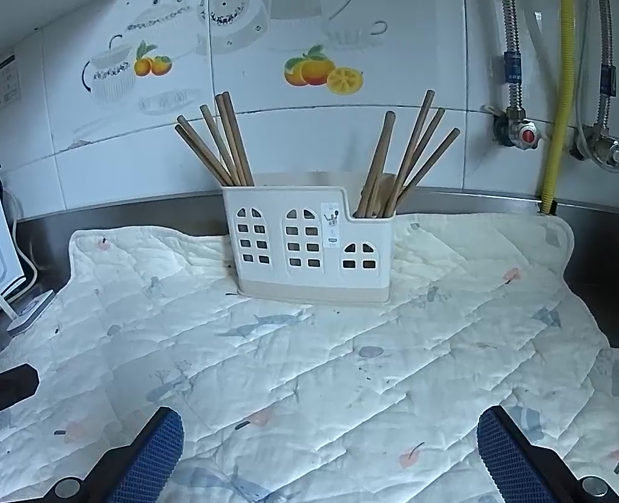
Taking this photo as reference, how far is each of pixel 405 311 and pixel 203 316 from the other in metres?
0.237

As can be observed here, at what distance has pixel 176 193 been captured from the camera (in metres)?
0.539

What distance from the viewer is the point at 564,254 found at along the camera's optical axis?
434 mm

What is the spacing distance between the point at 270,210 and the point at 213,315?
0.465ft

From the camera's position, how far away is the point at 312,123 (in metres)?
0.471

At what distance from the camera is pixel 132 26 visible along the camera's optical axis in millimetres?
437

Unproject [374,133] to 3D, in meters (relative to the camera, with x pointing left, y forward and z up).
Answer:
(-0.082, 0.463, 0.154)

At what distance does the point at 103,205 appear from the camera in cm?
55.4

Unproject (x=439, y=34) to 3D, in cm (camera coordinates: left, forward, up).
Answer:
(-15.6, 39.3, 28.2)

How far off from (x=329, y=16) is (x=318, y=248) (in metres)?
0.300

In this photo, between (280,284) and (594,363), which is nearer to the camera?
(594,363)

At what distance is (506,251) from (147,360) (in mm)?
461

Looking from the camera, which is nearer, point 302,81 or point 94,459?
point 94,459

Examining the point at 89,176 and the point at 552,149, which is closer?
the point at 552,149

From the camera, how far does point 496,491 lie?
18.9 centimetres

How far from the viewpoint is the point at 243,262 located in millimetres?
452

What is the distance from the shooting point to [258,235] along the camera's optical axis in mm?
426

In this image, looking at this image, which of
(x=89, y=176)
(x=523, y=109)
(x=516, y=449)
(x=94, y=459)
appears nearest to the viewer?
(x=516, y=449)

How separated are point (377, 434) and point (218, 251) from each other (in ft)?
1.120

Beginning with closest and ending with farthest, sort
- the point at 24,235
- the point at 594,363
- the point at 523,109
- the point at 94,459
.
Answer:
the point at 94,459
the point at 594,363
the point at 523,109
the point at 24,235

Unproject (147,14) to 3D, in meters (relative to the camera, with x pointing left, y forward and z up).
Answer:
(0.236, 0.428, 0.356)

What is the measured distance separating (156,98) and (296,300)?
1.174 ft

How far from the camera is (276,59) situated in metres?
0.441
